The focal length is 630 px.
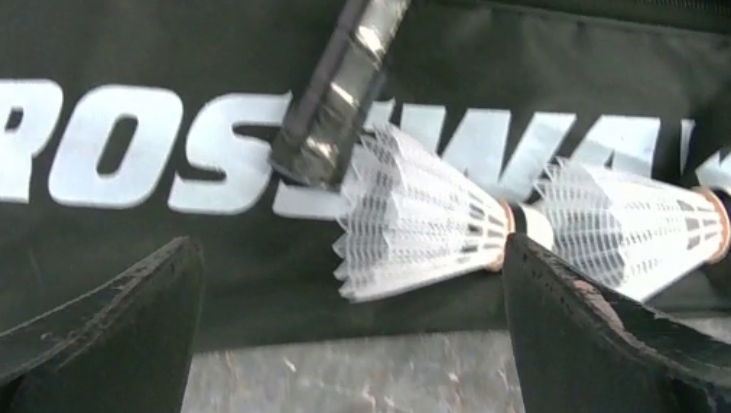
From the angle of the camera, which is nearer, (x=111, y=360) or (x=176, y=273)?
(x=111, y=360)

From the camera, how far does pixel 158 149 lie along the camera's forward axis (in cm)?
25.0

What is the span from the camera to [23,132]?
24.9 cm

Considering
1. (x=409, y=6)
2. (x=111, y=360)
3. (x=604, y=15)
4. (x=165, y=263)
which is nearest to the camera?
(x=111, y=360)

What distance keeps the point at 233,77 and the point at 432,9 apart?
3.34 inches

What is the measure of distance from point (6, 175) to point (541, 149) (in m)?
0.21

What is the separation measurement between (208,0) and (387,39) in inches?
3.31

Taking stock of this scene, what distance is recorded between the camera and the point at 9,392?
0.221ft

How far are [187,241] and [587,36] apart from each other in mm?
179

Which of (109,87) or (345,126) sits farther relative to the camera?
(109,87)

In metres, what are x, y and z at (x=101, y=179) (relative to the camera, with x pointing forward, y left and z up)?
(0.248, 0.105, 0.011)

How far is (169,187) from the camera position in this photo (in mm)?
250

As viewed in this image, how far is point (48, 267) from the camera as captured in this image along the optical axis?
9.77 inches

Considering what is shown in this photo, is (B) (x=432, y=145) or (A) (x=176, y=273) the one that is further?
(B) (x=432, y=145)

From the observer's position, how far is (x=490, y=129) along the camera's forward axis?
0.25 meters

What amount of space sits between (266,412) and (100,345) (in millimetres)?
209

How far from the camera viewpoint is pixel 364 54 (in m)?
0.22

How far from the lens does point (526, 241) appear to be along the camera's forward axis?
0.451 ft

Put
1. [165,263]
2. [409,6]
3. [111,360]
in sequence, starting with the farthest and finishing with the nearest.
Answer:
[409,6] > [165,263] > [111,360]

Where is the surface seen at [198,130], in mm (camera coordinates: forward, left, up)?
(251, 68, 31)

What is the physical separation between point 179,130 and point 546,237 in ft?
0.49

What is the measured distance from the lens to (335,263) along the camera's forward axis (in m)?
0.26

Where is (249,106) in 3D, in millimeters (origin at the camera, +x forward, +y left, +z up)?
(251, 47, 41)
